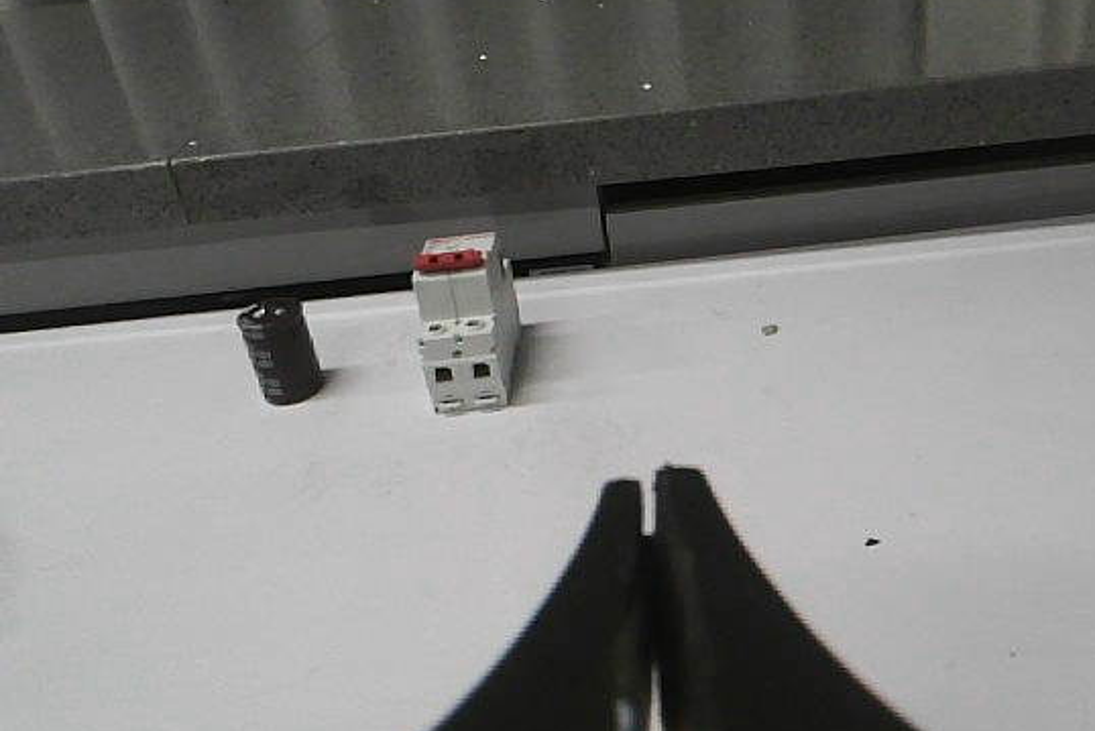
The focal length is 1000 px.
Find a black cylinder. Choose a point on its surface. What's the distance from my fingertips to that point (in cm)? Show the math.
Where the fingertips would meet: pixel (670, 552), depth ≈ 11.7 cm
Black cylinder: pixel (273, 326), depth ≈ 48.1 cm
Ahead = object depth − fingertip depth = 48.1 − 11.7 = 36.4 cm
Right of the fingertips ≈ -18.0 cm
Down from the fingertips ≈ -0.8 cm
Straight-line distance = √(ahead² + right² + down²) = √(36.4² + (-18.0)² + (-0.8)²) = 40.6 cm
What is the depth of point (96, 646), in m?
0.37
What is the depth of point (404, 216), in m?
0.58
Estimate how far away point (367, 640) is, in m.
0.36
